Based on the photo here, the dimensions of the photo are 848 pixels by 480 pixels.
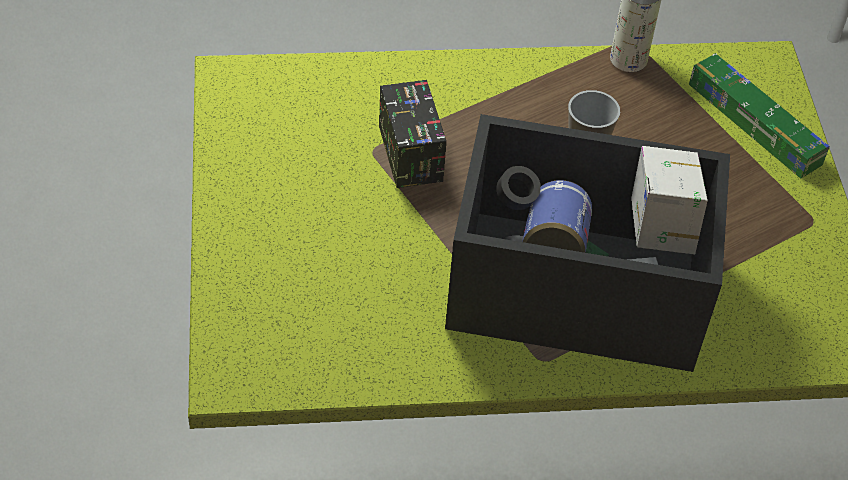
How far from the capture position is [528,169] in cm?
174.8

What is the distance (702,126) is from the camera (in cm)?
201.0

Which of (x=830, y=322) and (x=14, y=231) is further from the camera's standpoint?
(x=14, y=231)

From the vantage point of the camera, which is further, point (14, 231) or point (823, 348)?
point (14, 231)

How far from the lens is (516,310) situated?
1.720 meters

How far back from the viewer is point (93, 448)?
2568mm

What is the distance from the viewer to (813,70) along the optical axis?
3.259m

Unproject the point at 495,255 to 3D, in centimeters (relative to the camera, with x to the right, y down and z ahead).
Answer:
(8.0, 1.7, 165.0)

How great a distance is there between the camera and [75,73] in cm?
314.8

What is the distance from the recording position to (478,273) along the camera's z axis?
5.512 ft

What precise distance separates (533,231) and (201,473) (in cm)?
108.3

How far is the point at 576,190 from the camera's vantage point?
1.751 m

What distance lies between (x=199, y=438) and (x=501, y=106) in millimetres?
929

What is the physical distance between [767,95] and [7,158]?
164.1 centimetres

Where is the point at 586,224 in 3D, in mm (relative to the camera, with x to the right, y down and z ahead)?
(190, -18, 1719)

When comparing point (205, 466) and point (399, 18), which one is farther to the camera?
point (399, 18)

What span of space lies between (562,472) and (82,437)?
844 millimetres
